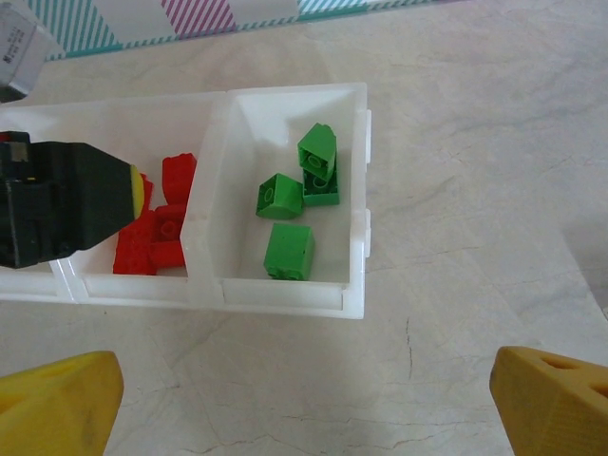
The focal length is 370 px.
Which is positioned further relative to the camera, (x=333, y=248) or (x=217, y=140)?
(x=333, y=248)

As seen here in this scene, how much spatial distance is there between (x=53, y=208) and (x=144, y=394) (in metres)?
0.183

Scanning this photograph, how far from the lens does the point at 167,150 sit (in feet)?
1.253

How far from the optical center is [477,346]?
0.275m

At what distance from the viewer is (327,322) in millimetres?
302

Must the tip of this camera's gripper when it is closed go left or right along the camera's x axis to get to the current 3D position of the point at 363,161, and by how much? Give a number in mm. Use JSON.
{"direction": "right", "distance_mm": 45}

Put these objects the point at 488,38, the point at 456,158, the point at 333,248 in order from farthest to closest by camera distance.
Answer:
1. the point at 488,38
2. the point at 456,158
3. the point at 333,248

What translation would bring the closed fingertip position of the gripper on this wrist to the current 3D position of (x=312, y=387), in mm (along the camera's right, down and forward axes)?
(8, 85, 190)

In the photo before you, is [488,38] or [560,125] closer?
[560,125]

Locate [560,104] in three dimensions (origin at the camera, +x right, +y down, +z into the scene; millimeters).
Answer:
(249, -120, 354)

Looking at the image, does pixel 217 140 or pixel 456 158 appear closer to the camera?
pixel 217 140

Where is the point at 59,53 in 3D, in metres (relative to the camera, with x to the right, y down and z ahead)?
(-0.353, -0.258, 0.544)

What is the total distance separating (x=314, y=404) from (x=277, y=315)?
0.074 meters

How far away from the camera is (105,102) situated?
1.132 feet

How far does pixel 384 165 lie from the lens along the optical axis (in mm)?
357

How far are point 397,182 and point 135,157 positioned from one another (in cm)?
26.1

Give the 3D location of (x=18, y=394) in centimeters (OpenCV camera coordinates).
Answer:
(-5.3, 3.1, 6.9)

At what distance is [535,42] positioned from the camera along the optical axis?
1.288 feet

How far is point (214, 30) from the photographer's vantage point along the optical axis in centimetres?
51.0

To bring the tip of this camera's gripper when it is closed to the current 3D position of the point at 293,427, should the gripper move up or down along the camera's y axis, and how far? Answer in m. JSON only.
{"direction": "down", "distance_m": 0.111}

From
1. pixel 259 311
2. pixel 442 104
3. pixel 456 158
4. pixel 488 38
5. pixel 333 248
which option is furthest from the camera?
pixel 488 38

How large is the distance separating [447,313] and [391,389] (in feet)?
0.239

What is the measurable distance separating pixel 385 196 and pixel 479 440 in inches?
7.91

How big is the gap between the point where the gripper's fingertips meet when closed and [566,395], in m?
0.054

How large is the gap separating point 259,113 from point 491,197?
0.216 m

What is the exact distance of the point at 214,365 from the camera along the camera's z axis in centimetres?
30.2

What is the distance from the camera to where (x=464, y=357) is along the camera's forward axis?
273 millimetres
